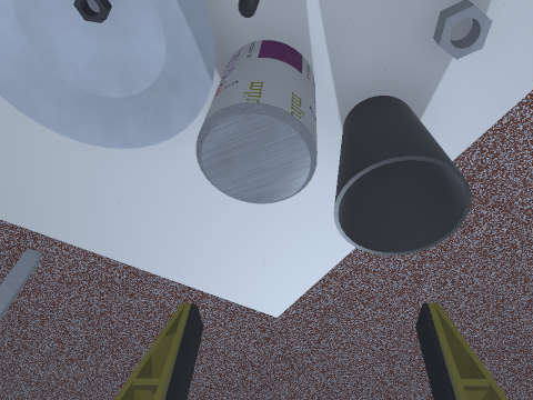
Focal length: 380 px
[request] How far forward must the end effector still travel before its fingertips come level with the plate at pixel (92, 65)? Reply in plain English.
[reply] 22.7 cm.
[request] How far to the left or right of where the gripper is pointing is the spot at pixel (396, 156)? Reply in plain English.
[reply] 5.4 cm to the right or so.
[request] In which direction and by how much should the end effector translate sideways to align with the cup at (396, 190)? Reply in plain English.
[reply] 7.8 cm to the right.
[request] how far are the fingertips from the nut at (90, 12)? Reply in plain English.
[reply] About 27.2 cm from the nut at (90, 12).
